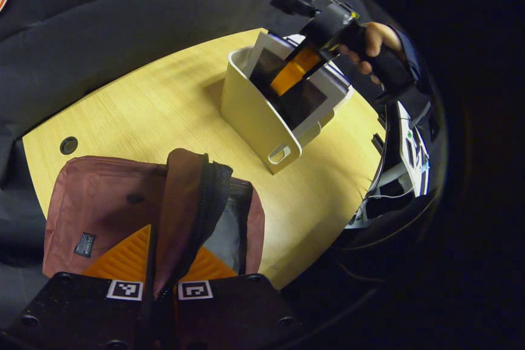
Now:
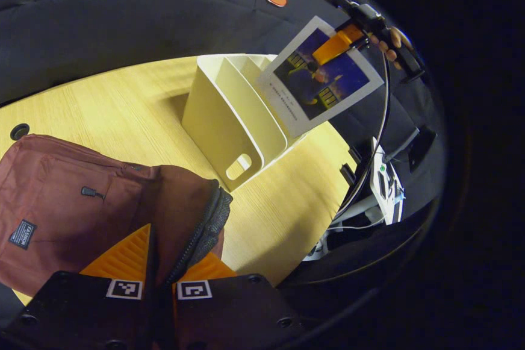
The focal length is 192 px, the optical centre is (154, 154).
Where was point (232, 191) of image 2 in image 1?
[275, 174]
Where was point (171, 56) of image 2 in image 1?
[194, 44]
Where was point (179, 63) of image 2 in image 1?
[205, 51]
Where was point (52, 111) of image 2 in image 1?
[94, 119]
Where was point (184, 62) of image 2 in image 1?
[209, 48]
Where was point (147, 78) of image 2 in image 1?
[177, 70]
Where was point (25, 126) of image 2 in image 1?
[72, 139]
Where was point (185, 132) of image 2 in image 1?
[225, 121]
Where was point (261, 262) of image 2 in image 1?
[304, 240]
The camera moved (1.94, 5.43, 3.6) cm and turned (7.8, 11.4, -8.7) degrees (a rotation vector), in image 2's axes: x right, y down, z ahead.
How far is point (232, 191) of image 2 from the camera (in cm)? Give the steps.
In image 1: (275, 174)
Lens distortion: too large to triangulate
Depth by eye ≈ 39.6 cm
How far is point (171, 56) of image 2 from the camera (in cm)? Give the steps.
In image 1: (194, 44)
Lens distortion: too large to triangulate
Depth by eye ≈ 59.4 cm
